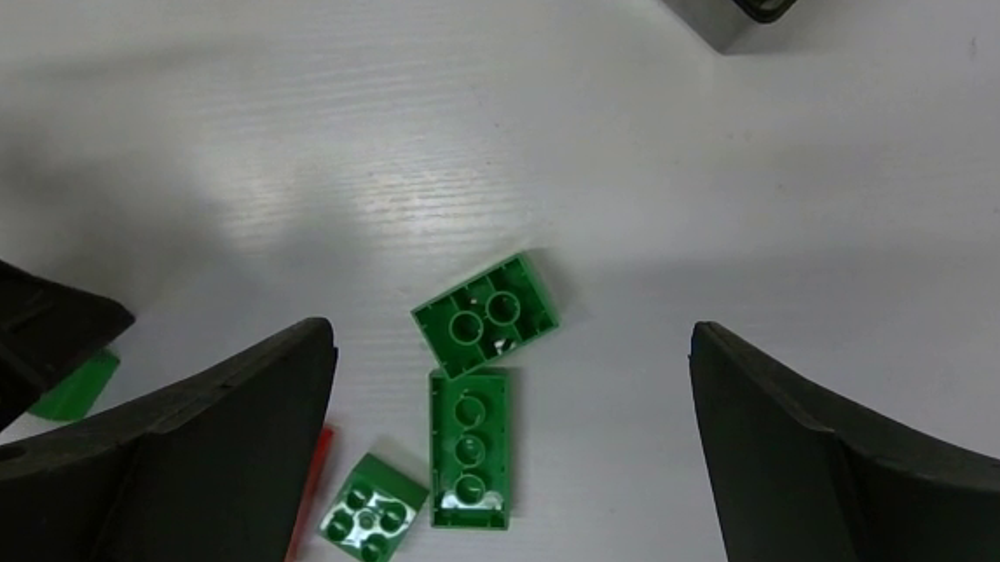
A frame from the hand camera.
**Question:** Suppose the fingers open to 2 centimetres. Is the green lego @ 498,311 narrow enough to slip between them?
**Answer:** nope

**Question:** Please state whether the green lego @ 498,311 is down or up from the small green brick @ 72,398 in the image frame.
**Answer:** up

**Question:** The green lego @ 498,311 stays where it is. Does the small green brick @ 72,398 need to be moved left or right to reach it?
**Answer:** right

